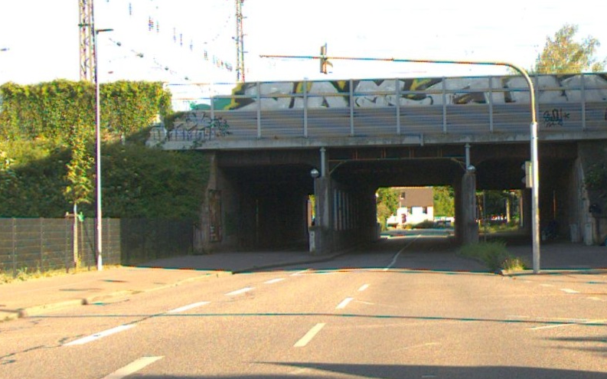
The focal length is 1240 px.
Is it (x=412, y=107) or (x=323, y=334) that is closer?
(x=323, y=334)

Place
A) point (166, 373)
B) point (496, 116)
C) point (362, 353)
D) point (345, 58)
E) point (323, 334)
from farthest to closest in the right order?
1. point (496, 116)
2. point (345, 58)
3. point (323, 334)
4. point (362, 353)
5. point (166, 373)

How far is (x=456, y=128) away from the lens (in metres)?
66.4

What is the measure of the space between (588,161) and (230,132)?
63.4ft

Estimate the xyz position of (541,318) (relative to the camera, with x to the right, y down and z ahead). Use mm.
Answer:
(3468, 1807, 17785)

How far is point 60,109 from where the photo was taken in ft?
225

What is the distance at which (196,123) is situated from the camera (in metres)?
68.0

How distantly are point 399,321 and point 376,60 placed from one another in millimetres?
19089

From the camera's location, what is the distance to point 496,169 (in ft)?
251

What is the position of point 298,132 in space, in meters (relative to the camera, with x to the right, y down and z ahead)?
(-0.20, -2.91, 67.38)

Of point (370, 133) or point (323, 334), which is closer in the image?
point (323, 334)

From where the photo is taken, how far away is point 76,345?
17.1 meters

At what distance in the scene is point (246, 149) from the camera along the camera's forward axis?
6743 cm

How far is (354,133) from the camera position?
220ft

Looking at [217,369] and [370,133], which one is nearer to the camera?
[217,369]

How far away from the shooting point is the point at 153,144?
6815 centimetres

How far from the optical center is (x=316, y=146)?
67.0 metres

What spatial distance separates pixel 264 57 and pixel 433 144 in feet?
100

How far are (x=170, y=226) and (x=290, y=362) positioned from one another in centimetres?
4361

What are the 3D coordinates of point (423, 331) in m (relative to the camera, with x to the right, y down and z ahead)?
(1.60, 1.79, 16.37)

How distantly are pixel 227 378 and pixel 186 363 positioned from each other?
1.69 m

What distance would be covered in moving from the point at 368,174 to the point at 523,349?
64.0m

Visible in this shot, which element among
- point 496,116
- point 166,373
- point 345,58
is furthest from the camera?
point 496,116
